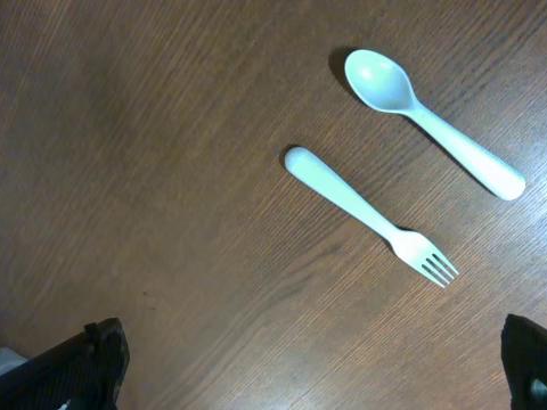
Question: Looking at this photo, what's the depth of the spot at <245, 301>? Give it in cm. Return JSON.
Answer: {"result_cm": 33.2}

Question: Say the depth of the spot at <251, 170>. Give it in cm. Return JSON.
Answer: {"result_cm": 29.8}

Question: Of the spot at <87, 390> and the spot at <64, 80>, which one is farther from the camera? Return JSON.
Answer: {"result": "spot at <64, 80>"}

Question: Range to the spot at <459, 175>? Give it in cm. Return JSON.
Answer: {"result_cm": 26.9}

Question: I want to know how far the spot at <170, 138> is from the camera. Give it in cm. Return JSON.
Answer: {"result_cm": 30.3}

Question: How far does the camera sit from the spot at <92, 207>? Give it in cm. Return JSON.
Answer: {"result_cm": 33.3}

